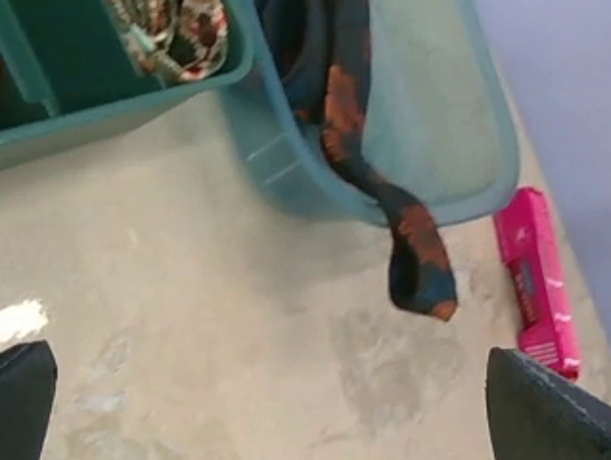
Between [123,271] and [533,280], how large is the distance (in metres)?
0.38

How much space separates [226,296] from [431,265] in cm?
11.6

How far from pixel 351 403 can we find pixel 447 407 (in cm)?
10.1

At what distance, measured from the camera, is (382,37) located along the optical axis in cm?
60.7

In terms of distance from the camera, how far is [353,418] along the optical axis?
464mm

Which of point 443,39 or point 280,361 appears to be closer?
point 280,361

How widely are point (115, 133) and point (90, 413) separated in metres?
0.14

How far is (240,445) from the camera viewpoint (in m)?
0.40

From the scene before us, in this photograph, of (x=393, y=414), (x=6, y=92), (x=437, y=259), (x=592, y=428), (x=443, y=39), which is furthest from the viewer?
(x=443, y=39)

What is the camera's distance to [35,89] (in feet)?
1.21

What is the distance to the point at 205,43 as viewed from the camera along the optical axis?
14.57 inches

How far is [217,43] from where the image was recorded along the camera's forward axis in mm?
367

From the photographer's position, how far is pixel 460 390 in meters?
0.55

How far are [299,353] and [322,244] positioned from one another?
3.12 inches

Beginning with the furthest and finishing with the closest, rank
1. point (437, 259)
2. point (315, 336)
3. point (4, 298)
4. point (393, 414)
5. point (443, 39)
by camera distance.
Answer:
point (443, 39), point (393, 414), point (315, 336), point (437, 259), point (4, 298)

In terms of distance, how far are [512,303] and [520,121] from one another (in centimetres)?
23.0

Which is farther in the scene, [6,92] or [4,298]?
[4,298]

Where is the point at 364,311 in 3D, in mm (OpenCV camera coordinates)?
(40, 55, 502)

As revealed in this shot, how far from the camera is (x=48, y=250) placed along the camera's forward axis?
35.2 cm

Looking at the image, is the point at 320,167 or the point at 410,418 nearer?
the point at 320,167

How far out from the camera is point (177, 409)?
376 mm

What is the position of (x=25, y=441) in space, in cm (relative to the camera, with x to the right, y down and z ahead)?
(-5.0, 3.8, 13.2)

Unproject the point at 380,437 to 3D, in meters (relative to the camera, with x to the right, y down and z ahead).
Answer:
(0.048, 0.133, 0.476)
